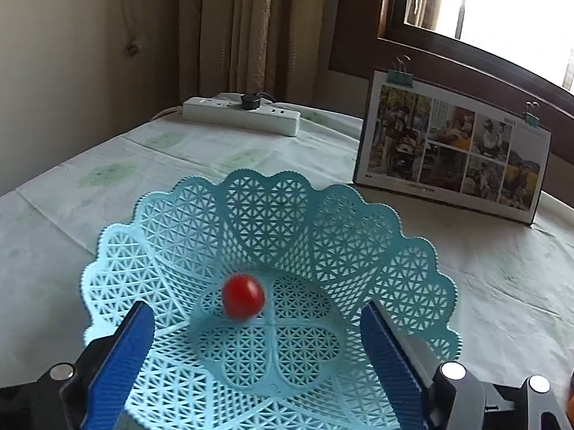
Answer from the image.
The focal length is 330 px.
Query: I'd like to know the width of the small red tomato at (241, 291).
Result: approximately 26mm
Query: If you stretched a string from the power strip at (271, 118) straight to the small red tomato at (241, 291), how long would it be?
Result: approximately 346mm
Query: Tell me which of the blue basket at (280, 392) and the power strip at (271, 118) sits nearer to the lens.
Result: the blue basket
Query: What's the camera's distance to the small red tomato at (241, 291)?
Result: approximately 195mm
